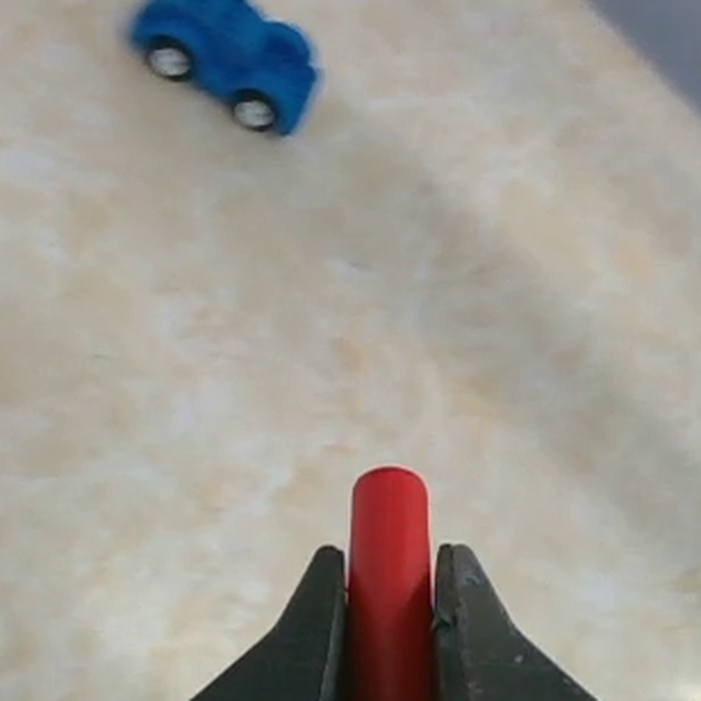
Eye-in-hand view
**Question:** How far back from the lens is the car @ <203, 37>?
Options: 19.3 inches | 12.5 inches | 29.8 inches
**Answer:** 19.3 inches

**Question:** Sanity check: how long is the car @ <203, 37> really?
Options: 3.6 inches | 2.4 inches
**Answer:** 3.6 inches

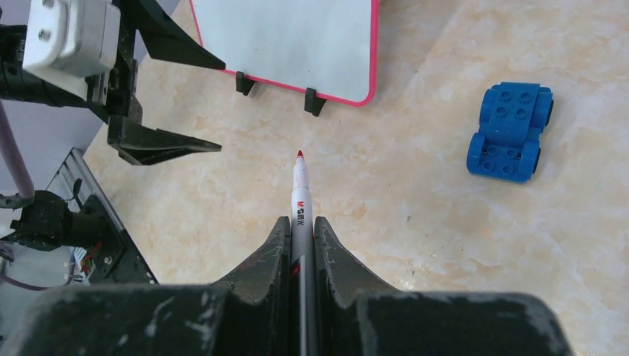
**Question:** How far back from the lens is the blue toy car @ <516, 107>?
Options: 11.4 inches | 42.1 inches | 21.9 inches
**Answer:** 11.4 inches

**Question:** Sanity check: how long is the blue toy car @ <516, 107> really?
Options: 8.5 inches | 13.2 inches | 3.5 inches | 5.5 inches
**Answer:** 3.5 inches

